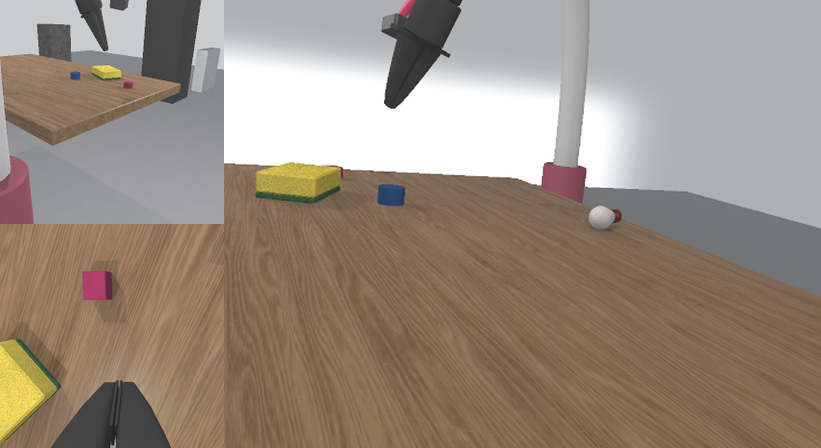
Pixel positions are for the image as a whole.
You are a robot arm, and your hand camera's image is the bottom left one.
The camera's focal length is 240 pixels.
**In 3D, how far are the fingertips from the block at pixel (97, 285)? A rough figure will do.**
0.12 m.

**From the tips of the fingers, how far forward along the approach axis is the sponge at pixel (3, 393)? A rough figure will do.**
0.09 m.

**left or right of the jaws: the sponge at pixel (3, 393)**
Left.

**The sponge at pixel (3, 393) - up or down from the gripper axis in the wrist image?**
Down.

